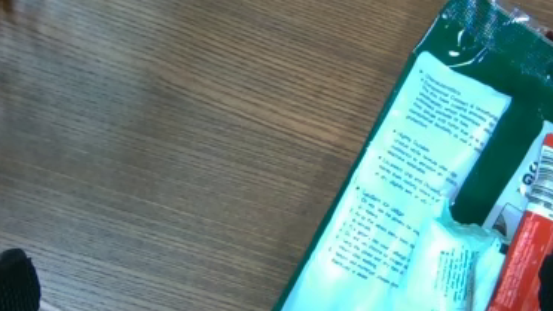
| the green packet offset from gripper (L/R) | Right 10.5 cm. |
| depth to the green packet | 24.5 cm. |
